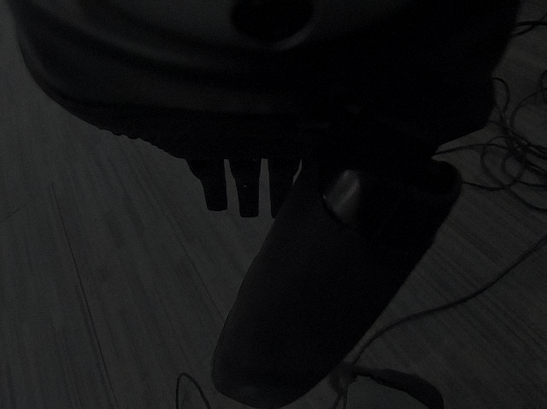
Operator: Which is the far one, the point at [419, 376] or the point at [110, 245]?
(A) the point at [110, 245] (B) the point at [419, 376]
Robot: (A) the point at [110, 245]
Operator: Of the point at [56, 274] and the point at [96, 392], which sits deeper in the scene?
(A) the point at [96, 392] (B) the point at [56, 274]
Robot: (B) the point at [56, 274]
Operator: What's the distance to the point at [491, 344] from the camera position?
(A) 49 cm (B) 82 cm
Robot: (A) 49 cm
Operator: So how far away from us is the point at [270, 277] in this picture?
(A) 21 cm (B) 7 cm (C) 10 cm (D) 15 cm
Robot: (B) 7 cm
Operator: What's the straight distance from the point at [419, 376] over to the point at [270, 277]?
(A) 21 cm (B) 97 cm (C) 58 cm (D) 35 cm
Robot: (C) 58 cm
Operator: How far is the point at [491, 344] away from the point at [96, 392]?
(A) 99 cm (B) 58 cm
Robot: (A) 99 cm
